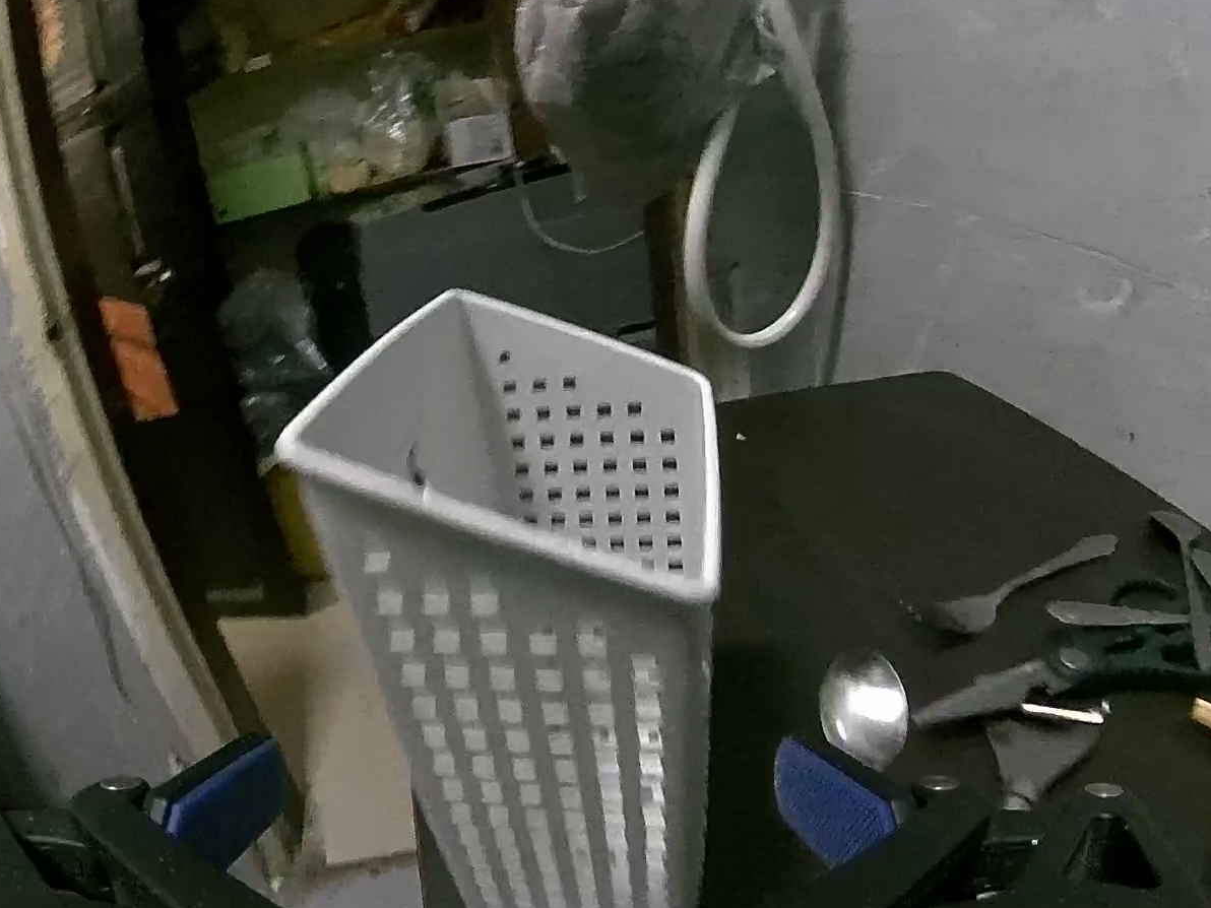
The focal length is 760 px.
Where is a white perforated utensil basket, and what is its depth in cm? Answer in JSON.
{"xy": [490, 545], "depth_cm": 14.4}
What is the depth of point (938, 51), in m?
0.454
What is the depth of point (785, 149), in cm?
66.3
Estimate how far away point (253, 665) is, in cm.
160.4
